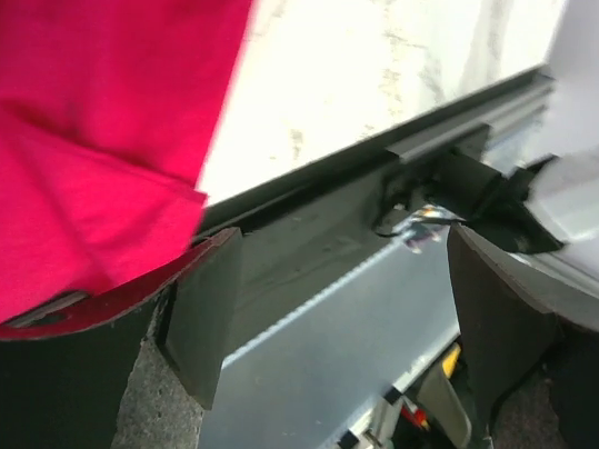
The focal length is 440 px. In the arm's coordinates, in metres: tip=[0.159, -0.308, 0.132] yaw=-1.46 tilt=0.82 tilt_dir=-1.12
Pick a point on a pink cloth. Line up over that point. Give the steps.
Pink cloth: at (117, 12)
Going straight down, the gripper lands at: (173, 122)
Gap right in the picture ~ -0.012 m
Gap up in the picture ~ 0.057 m
Picture right, in the arm's axes = (cos(yaw), sin(yaw)) = (cos(-1.46), sin(-1.46)) = (0.111, -0.994)
Picture up, in the arm's axes = (-sin(yaw), cos(yaw)) = (0.994, 0.111)
Move = gap right * picture right + gap up * picture up = -0.012 * (0.111, -0.994) + 0.057 * (0.994, 0.111) = (0.055, 0.018) m
Target = tip + move = (0.159, -0.308) + (0.055, 0.018) = (0.214, -0.290) m
Length of the move = sqrt(0.055**2 + 0.018**2) = 0.058 m
Lined up before the move (within 0.02 m)? 0.058 >= 0.02, so no
